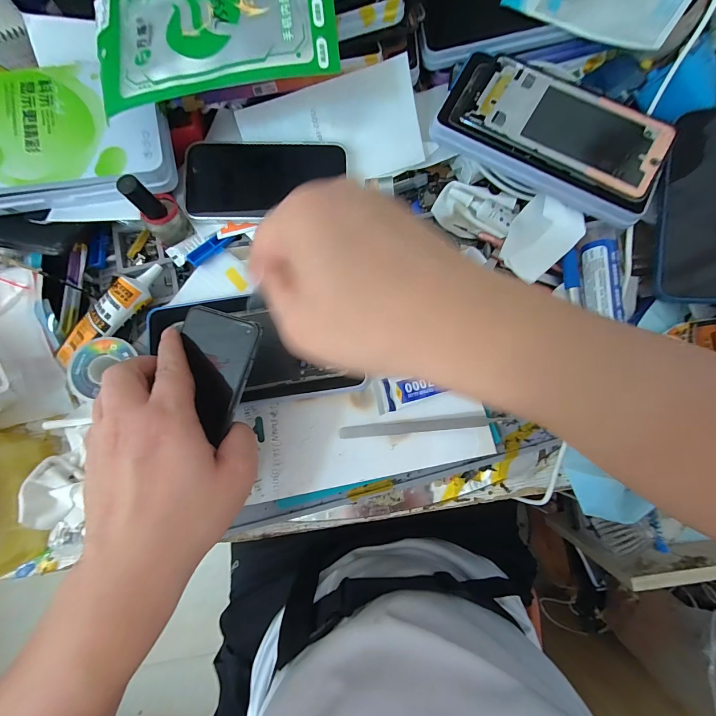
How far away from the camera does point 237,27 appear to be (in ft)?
0.698

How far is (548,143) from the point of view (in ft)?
0.853

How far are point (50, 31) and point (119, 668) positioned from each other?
46.7cm

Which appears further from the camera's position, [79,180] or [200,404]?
[79,180]

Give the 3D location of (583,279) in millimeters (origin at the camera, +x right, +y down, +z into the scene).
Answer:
(196, -69, 280)

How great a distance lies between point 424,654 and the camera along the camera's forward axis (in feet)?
0.864

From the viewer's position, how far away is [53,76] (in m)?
0.266

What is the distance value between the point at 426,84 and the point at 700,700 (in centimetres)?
96.6

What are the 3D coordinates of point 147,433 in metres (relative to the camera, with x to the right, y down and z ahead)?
(-0.118, 0.042, 0.181)

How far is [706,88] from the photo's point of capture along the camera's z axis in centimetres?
27.6

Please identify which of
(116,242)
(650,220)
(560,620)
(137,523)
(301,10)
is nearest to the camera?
(137,523)

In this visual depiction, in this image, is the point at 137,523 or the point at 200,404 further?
the point at 200,404

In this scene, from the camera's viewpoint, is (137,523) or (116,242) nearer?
(137,523)

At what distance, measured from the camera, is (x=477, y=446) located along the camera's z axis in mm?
272

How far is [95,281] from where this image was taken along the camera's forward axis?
12.41 inches

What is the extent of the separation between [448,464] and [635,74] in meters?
0.438

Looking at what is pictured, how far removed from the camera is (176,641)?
3.202 ft

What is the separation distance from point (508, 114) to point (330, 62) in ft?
0.498

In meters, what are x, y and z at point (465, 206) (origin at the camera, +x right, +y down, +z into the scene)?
(0.101, -0.142, 0.302)

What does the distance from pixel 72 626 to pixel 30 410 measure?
0.760ft

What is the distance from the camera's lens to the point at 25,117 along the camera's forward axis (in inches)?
10.13

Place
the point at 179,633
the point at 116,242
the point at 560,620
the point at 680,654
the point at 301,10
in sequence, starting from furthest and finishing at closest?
the point at 179,633, the point at 560,620, the point at 680,654, the point at 116,242, the point at 301,10

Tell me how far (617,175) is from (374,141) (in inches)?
8.02
